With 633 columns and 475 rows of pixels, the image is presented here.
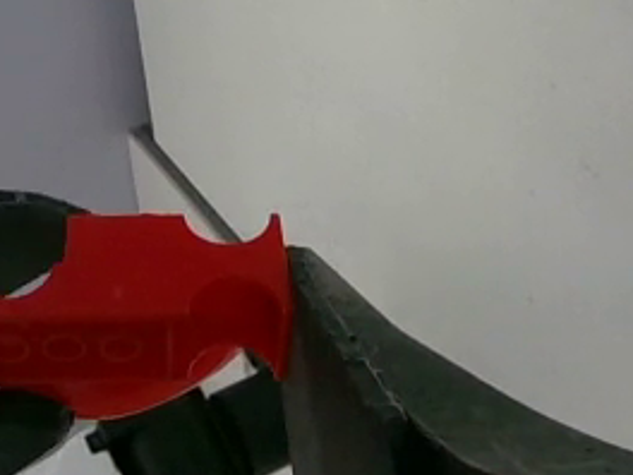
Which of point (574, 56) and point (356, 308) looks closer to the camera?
point (356, 308)

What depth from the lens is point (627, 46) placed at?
30.2 cm

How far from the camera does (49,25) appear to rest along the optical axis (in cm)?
71.0

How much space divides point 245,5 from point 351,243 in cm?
14.5

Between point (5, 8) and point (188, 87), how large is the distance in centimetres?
16.3

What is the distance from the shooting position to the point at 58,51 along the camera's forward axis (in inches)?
28.68

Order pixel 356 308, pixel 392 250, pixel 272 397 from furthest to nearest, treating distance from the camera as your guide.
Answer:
1. pixel 272 397
2. pixel 392 250
3. pixel 356 308

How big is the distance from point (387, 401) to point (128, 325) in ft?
0.165

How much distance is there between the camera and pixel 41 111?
75.1cm

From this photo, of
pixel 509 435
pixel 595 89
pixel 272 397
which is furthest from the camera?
pixel 272 397

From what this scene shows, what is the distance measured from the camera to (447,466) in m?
0.068

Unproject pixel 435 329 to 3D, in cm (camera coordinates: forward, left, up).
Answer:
(48.0, -5.5, -4.4)

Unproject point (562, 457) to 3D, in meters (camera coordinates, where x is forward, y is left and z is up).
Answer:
(0.073, -0.017, -0.016)

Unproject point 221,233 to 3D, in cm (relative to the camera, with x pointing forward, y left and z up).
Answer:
(69.3, 7.1, 0.3)

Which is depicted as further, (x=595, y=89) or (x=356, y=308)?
(x=595, y=89)

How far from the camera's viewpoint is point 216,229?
0.699m

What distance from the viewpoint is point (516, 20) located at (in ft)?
1.115

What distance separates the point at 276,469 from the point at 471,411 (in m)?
0.537

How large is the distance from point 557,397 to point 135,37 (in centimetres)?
48.2

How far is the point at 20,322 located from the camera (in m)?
0.126

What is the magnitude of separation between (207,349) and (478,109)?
0.872ft

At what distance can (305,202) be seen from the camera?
556mm

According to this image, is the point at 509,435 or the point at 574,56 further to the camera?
the point at 574,56
